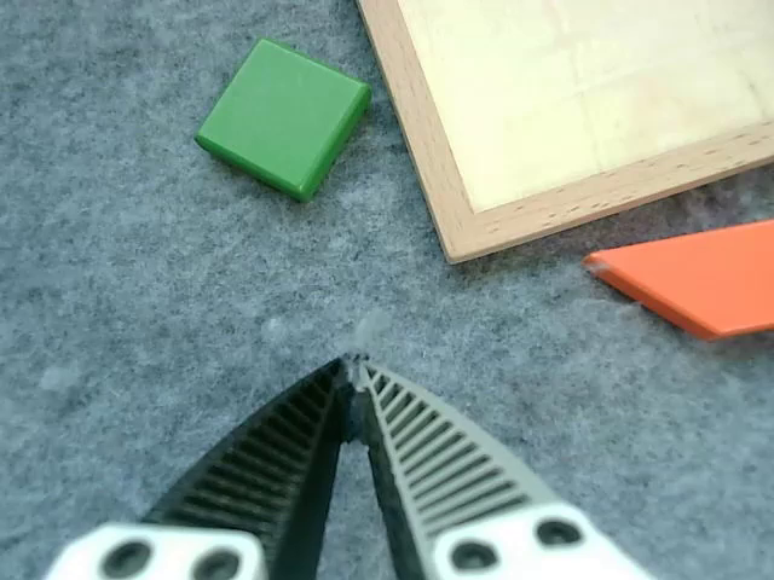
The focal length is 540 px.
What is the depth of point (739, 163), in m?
0.132
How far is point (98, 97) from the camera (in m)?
0.161
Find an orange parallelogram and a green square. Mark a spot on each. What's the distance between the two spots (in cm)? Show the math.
Orange parallelogram: pixel (702, 278), depth: about 12.8 cm
Green square: pixel (284, 117), depth: about 14.4 cm
Gap across the image: about 10.9 cm
Depth gap = 14.4 - 12.8 = 1.6 cm
Distance = sqrt(gap across the image^2 + depth gap^2) = sqrt(10.9^2 + 1.6^2) = 11.0 cm
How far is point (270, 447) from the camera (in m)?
0.098
